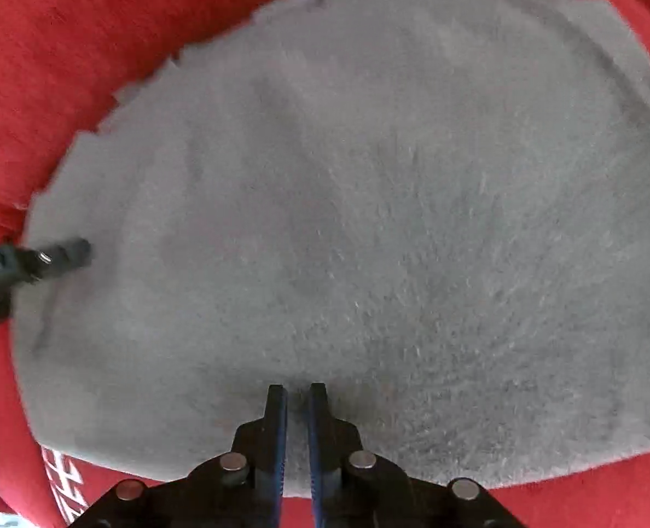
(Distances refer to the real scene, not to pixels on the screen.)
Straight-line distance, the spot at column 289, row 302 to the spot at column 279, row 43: 15 cm.
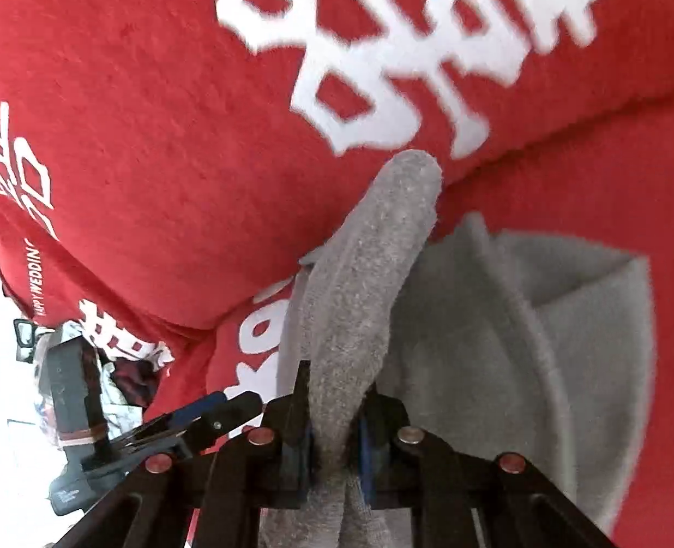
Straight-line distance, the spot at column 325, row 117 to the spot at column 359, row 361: 13 cm.
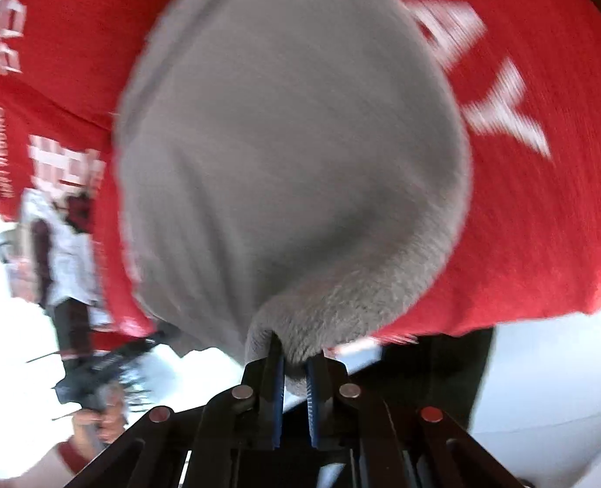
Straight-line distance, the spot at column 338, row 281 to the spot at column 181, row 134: 15 cm.
